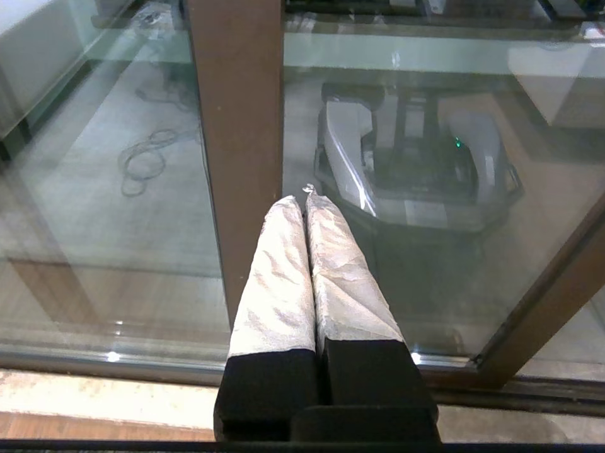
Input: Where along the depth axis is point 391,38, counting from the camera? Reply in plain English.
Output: From where the picture was taken, point 391,38 is about 40.6 cm away.
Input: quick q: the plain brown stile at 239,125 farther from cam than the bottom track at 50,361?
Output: No.
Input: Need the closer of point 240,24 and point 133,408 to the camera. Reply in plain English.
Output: Between point 133,408 and point 240,24, the nearer to the camera turns out to be point 240,24.
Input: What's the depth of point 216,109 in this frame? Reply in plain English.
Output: The estimated depth of point 216,109 from the camera is 38.3 cm.
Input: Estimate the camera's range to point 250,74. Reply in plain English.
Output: In camera coordinates, point 250,74 has a depth of 36.1 cm.
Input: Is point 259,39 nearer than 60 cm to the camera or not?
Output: Yes.
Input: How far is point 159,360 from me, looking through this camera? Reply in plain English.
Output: Relative to the camera, point 159,360 sits at a depth of 89.1 cm.
